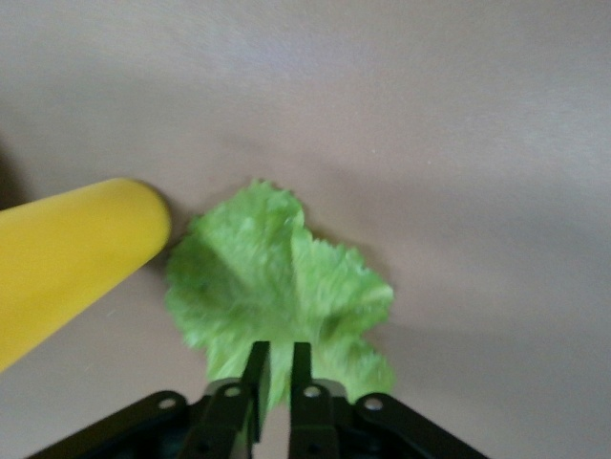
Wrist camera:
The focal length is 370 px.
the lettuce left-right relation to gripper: left
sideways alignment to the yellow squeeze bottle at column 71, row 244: 7.5 cm to the left
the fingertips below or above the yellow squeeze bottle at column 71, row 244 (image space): below
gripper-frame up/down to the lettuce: 3.0 cm up
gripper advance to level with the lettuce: 4.1 cm
